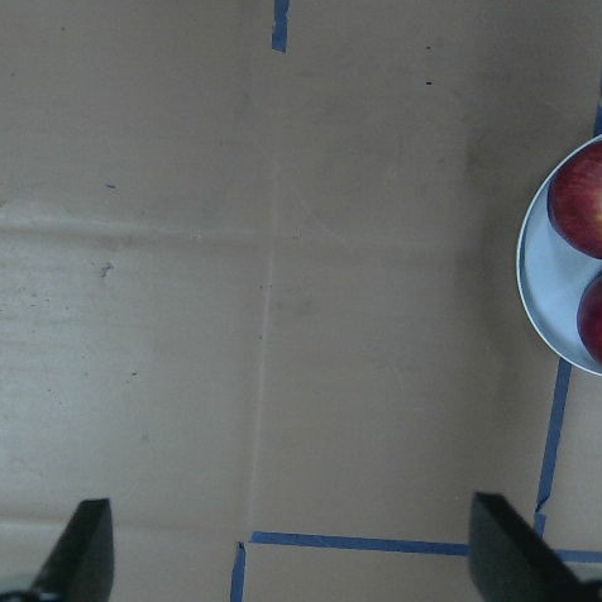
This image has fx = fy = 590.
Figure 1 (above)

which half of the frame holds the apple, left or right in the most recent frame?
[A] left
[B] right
B
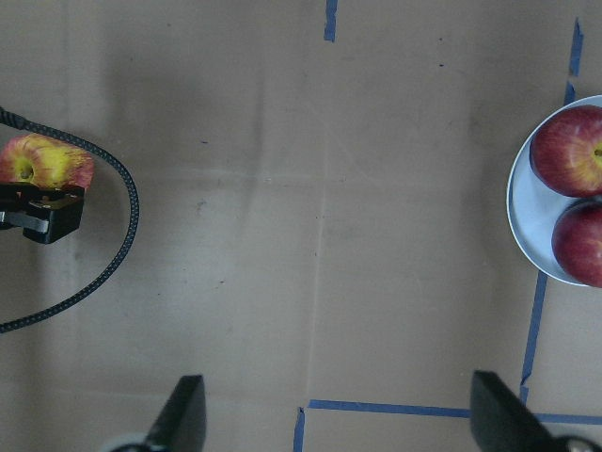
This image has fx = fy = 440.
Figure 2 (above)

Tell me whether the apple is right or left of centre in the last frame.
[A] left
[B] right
B
